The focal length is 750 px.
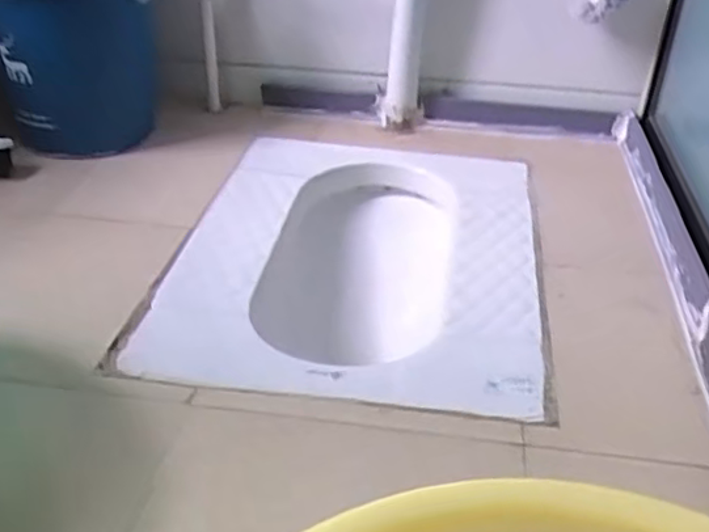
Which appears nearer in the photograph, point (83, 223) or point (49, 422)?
point (49, 422)

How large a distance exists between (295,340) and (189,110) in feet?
1.451

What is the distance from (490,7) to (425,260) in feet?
1.361

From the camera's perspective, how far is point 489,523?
38.5cm

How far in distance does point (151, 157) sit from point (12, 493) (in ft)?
2.009

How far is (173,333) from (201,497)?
21.3 cm

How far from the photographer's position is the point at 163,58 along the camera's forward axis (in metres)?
1.200

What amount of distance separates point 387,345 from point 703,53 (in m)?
0.632

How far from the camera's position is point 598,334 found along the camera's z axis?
29.94 inches

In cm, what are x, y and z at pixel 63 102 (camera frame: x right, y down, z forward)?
(-43.0, -24.1, 111.5)

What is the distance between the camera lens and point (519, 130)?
1.192 metres

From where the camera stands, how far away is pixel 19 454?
638mm

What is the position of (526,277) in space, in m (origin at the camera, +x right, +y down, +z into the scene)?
(0.202, 0.013, 0.880)

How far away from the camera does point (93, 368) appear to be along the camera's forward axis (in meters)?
0.724

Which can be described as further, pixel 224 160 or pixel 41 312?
pixel 224 160

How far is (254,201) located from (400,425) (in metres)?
0.441

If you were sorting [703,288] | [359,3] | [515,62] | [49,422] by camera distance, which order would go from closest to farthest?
1. [49,422]
2. [703,288]
3. [359,3]
4. [515,62]

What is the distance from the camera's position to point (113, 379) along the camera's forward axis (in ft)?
2.333

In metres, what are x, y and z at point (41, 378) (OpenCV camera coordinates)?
(-0.297, 0.106, 0.715)

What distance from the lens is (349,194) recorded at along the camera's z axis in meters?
1.121

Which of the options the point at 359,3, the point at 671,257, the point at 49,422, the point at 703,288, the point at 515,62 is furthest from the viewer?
the point at 515,62

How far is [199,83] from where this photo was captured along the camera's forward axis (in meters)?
1.291

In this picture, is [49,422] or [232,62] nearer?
[49,422]
